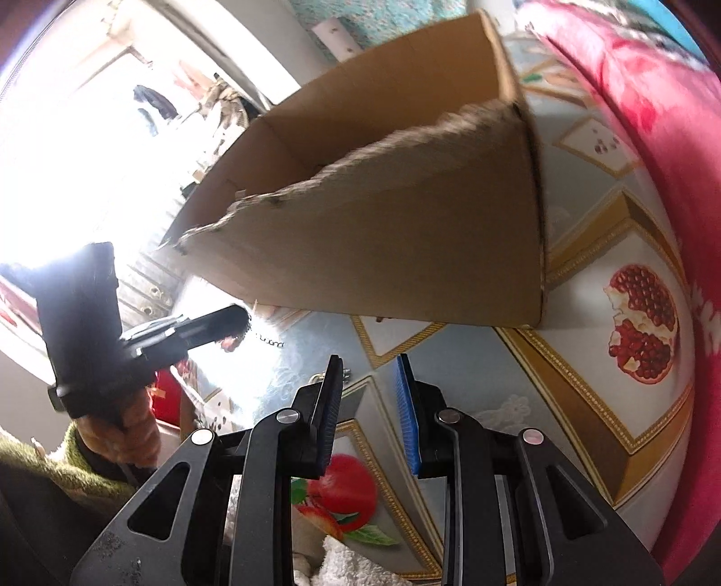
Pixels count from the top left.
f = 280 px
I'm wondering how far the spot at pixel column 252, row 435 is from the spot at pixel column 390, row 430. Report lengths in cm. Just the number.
8.7

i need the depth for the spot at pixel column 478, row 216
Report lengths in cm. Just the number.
6.5

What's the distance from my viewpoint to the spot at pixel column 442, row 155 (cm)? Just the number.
5.1

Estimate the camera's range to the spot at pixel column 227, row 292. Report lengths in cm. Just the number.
24.7

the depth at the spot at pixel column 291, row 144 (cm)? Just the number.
30.6

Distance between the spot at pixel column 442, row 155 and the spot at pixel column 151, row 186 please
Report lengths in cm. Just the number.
271.4

